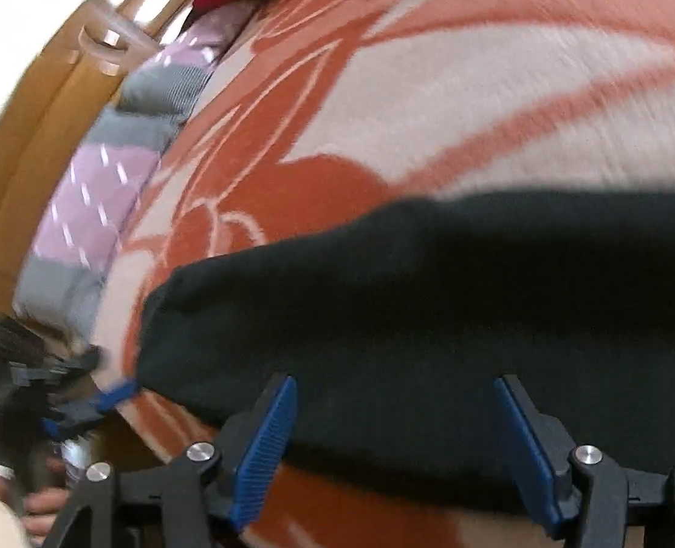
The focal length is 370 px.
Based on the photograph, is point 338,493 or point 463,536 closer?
point 463,536

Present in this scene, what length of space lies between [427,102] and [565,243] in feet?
0.58

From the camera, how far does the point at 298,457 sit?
213mm

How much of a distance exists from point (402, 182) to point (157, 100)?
0.93 m

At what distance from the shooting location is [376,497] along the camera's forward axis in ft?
0.57

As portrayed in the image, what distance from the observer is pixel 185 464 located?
7.4cm

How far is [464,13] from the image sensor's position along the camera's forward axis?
0.28m

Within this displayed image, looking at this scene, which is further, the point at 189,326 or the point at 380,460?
the point at 189,326

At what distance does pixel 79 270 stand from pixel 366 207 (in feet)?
2.66

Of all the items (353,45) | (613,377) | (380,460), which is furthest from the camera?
(353,45)

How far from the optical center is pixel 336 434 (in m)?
0.19

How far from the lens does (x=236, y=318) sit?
26.4 centimetres

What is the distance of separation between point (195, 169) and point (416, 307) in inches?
21.77

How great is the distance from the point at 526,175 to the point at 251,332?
0.20m

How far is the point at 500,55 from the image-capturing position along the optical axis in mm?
231

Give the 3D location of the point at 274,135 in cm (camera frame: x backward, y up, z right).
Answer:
(-43.1, 16.7, -8.0)

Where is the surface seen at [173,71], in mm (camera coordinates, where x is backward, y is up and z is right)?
(-874, 565, -484)

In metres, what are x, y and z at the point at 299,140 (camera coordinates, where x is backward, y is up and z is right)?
(-0.382, 0.142, -0.044)

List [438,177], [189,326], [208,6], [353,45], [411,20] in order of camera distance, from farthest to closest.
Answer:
1. [208,6]
2. [353,45]
3. [411,20]
4. [189,326]
5. [438,177]

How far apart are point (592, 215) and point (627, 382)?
74 millimetres

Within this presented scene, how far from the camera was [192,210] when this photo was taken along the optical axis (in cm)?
53.1

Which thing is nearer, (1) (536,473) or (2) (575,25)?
(1) (536,473)

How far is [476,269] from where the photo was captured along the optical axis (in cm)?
16.5
